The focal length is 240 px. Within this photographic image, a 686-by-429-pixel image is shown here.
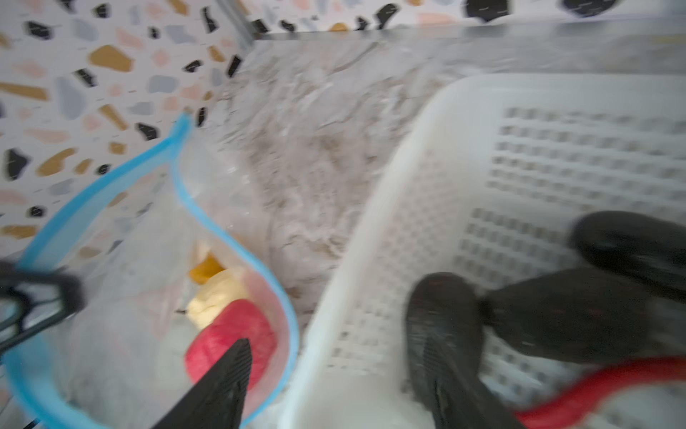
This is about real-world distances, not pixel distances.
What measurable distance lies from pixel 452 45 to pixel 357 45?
0.509 ft

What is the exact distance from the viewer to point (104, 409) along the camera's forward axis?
358 millimetres

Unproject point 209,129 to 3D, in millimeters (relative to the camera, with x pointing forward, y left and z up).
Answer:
(518, 276, 166)

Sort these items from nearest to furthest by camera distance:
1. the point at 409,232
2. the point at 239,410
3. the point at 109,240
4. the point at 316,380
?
the point at 239,410, the point at 316,380, the point at 409,232, the point at 109,240

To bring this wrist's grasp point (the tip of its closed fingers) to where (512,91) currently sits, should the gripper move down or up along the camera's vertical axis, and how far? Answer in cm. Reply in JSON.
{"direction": "up", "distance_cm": 12.3}

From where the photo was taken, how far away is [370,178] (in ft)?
0.98

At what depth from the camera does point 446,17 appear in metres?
0.35

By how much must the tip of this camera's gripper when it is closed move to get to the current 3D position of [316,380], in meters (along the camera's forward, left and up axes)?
(0.053, 0.013, -0.047)

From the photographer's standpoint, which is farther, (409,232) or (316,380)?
(409,232)

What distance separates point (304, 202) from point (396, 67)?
225 mm

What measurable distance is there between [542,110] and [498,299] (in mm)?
119

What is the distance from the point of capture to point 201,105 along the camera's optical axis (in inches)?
23.13

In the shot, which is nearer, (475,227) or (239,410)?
(239,410)

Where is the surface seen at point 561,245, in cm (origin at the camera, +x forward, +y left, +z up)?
(19.8, -18.4, -2.6)

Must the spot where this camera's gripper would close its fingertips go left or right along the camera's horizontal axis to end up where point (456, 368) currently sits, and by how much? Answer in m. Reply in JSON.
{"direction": "right", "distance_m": 0.037}

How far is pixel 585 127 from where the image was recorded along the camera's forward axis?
14.7 cm

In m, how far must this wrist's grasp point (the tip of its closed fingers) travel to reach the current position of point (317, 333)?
0.07

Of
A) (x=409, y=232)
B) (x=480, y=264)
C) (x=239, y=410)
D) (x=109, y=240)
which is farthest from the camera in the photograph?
(x=109, y=240)

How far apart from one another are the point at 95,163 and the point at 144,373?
1.297 feet

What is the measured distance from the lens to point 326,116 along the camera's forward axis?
37.2 cm

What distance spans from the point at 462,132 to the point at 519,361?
172mm

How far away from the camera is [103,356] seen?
403 mm

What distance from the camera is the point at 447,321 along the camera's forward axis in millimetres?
165

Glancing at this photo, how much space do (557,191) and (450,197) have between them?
76mm

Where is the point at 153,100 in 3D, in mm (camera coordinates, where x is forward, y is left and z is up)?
(518, 397, 223)

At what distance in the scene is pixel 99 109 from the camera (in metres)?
0.46

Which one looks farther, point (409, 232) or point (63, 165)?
point (63, 165)
